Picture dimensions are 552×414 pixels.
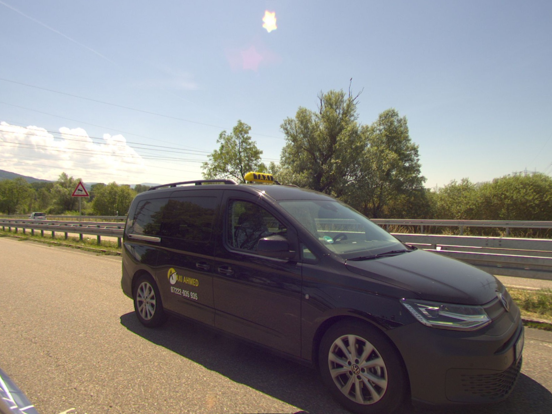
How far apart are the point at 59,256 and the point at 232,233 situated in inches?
355

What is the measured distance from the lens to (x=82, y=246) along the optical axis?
46.2 ft

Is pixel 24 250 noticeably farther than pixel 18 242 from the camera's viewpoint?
No

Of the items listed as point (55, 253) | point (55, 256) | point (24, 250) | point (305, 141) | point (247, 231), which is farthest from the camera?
point (305, 141)

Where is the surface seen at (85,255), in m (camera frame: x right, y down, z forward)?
(-6.65, 1.65, 11.89)

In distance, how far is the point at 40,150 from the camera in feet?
144

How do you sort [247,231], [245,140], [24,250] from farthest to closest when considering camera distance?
[245,140] > [24,250] > [247,231]

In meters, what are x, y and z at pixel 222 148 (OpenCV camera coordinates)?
(-6.39, -6.67, 39.85)

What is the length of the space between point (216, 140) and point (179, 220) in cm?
3701

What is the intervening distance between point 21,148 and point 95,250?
3904 cm

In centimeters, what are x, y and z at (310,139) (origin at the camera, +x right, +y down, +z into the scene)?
(325, -637, 3358)

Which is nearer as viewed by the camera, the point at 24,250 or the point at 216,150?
the point at 24,250

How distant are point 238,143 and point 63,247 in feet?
91.2

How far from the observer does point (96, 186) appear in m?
65.0

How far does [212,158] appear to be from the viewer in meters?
37.4

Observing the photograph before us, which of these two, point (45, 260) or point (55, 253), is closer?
point (45, 260)

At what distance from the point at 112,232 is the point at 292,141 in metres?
33.3

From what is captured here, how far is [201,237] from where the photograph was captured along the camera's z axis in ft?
19.0

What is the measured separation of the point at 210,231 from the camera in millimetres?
5668

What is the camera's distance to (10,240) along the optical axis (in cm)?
1952

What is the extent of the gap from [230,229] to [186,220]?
81 cm

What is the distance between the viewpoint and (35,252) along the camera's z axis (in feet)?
42.6

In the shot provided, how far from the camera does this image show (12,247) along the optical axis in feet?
50.4
